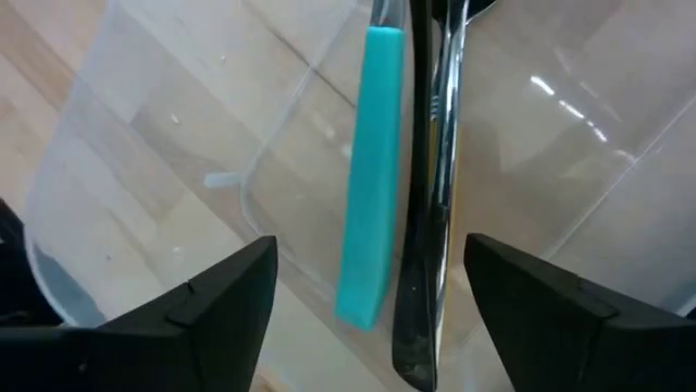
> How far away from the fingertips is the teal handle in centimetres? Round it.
2 centimetres
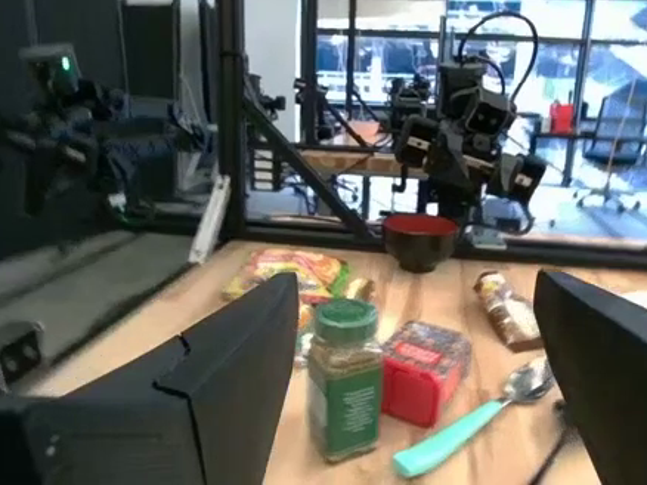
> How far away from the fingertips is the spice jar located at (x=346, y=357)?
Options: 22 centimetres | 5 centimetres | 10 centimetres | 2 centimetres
22 centimetres
